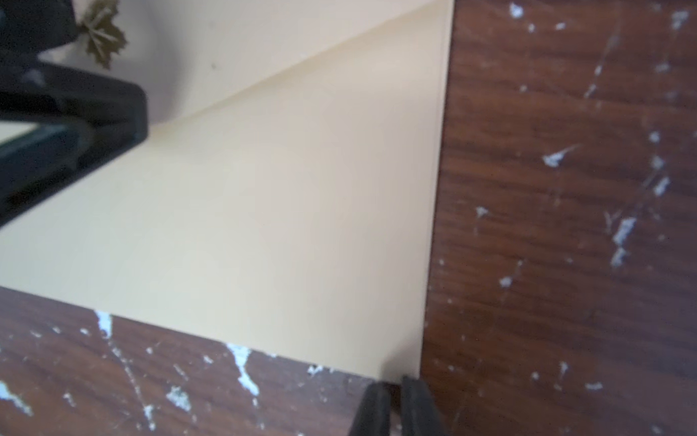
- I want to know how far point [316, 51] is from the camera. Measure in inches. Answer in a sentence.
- The range from the camera to point [316, 51] is 3.3 inches.
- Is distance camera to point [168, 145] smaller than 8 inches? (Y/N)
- Y.
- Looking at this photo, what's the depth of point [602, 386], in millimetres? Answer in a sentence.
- The depth of point [602, 386] is 81 millimetres.
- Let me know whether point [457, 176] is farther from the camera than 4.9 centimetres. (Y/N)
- Y.
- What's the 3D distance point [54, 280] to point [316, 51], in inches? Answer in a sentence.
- The 3D distance between point [54, 280] and point [316, 51] comes to 5.0 inches.
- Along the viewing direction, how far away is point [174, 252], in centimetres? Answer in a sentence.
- From the lens, point [174, 252] is about 11.2 centimetres away.
